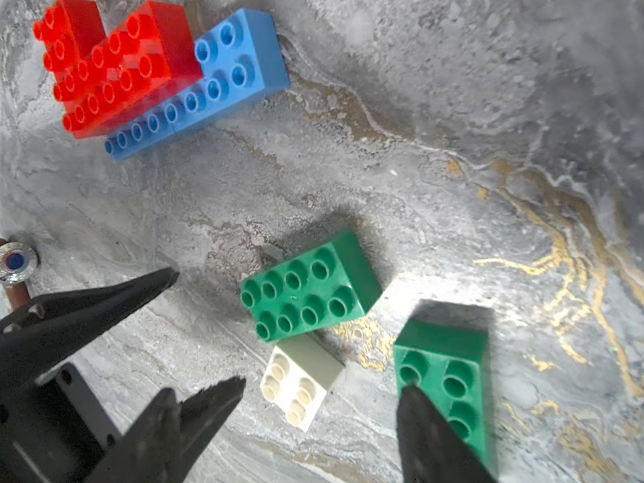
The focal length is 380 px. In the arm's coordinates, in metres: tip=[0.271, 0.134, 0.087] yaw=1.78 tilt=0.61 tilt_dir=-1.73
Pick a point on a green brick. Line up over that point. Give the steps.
Green brick: at (321, 289)
Going straight down, the gripper lands at: (401, 277)
Gap right in the image ≈ -0.024 m
Gap up in the image ≈ 0.000 m
Image right, in the arm's axes = (cos(yaw), sin(yaw)) = (cos(1.78), sin(1.78)) = (-0.208, 0.978)
Image up, in the arm's axes = (-sin(yaw), cos(yaw)) = (-0.978, -0.208)
Move = gap right · image right + gap up · image up = -0.024 · (-0.208, 0.978) + 0.000 · (-0.978, -0.208) = (0.005, -0.023) m
Target = tip + move = (0.271, 0.134) + (0.005, -0.023) = (0.276, 0.111) m
Distance to move = √(0.005² + (-0.023)²) = 0.024 m
Lined up before the move (within 0.02 m)? 0.024 ≥ 0.02, so no
